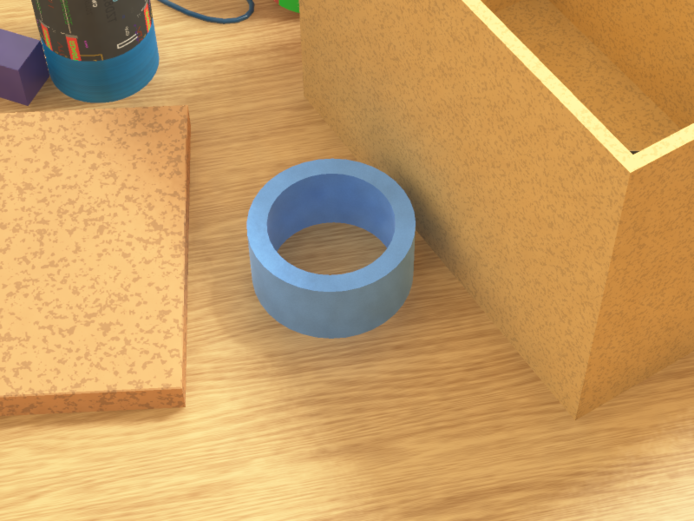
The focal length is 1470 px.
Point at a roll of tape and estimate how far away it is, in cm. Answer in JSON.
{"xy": [328, 203], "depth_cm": 91.2}
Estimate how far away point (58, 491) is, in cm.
81.7
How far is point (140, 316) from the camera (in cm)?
86.0
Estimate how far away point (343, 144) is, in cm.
96.6
